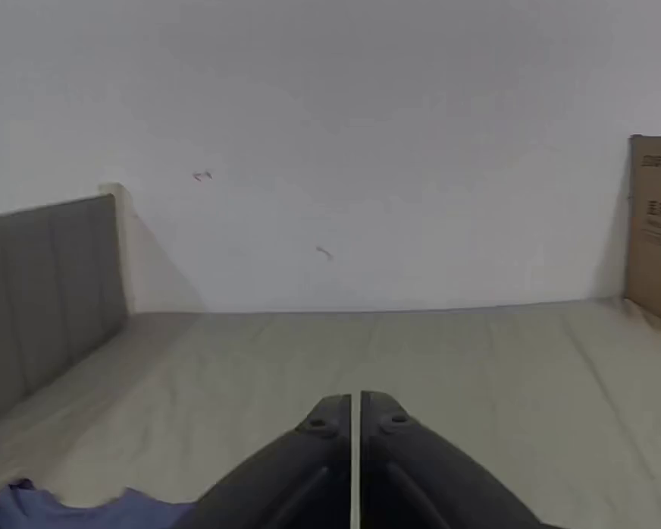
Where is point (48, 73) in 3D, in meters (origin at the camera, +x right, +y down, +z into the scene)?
(-0.712, -0.453, 0.859)

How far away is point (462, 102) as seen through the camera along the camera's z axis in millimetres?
882

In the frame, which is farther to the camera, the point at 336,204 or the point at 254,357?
the point at 336,204

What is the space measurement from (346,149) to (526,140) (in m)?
0.416

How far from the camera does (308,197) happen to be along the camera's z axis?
1000mm

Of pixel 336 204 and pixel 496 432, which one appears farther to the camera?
pixel 336 204

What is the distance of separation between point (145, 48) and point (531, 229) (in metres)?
1.052

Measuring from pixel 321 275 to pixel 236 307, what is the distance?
0.267 metres

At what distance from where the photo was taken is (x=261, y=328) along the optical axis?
0.993m

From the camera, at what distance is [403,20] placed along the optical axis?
2.764 ft

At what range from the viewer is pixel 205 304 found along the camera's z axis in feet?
3.704

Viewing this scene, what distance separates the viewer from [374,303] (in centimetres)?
105.8

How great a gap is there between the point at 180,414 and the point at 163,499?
0.661 feet

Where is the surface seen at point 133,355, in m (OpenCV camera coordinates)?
(-0.424, 0.203, 0.867)

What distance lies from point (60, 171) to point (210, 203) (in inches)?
15.80

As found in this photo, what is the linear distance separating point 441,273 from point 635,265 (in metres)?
0.484

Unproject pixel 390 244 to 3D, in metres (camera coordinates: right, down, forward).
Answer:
(0.140, -0.046, 1.009)

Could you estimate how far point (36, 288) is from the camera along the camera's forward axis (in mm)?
733

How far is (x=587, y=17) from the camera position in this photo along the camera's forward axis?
2.490 ft

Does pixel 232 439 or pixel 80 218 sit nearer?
pixel 232 439

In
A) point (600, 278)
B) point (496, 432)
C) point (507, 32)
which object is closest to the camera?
point (496, 432)

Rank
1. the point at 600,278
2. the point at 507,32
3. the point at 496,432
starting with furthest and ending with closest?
1. the point at 600,278
2. the point at 507,32
3. the point at 496,432

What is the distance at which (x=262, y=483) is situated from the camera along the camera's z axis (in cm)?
7.7
